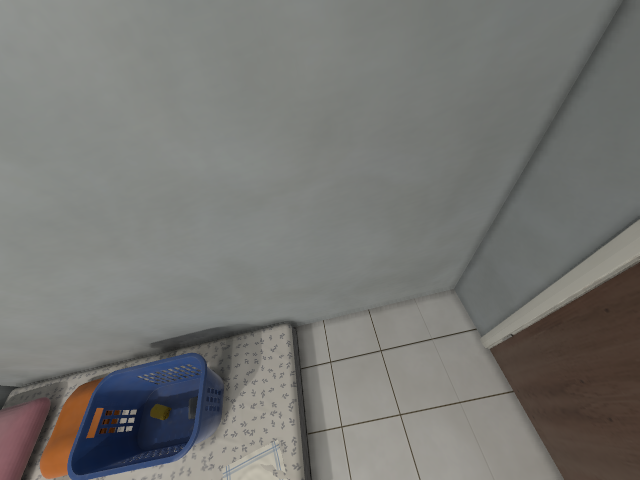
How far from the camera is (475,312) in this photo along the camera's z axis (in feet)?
4.192

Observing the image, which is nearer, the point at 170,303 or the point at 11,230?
the point at 11,230

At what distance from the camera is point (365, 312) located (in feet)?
4.906

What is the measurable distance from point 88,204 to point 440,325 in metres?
1.613

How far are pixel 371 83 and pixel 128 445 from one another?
5.971 ft

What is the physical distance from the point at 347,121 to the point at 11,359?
2.023m

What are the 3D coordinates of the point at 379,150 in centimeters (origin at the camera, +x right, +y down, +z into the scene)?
(15.4, -23.2, 60.4)

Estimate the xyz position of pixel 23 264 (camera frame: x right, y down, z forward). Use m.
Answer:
(-0.906, 0.075, 0.712)

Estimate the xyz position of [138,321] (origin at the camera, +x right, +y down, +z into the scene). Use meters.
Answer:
(-0.873, 0.392, 1.121)

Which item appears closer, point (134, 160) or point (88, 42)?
point (88, 42)

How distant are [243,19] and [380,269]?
97.6 centimetres

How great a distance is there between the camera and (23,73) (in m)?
0.383

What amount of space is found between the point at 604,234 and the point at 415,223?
0.456 m

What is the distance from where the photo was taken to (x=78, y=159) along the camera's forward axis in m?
0.501

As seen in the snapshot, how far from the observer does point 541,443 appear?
1011mm

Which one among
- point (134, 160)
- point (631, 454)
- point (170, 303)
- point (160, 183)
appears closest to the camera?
point (134, 160)

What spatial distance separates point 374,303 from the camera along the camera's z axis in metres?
1.440

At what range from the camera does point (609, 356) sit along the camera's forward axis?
63.5cm

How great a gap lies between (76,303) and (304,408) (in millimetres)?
1140

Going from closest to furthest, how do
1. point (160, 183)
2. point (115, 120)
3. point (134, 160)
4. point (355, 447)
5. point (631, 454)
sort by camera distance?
point (115, 120)
point (134, 160)
point (160, 183)
point (631, 454)
point (355, 447)

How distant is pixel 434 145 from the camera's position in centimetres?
62.0

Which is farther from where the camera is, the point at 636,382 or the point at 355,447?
the point at 355,447

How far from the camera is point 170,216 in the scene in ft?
2.168
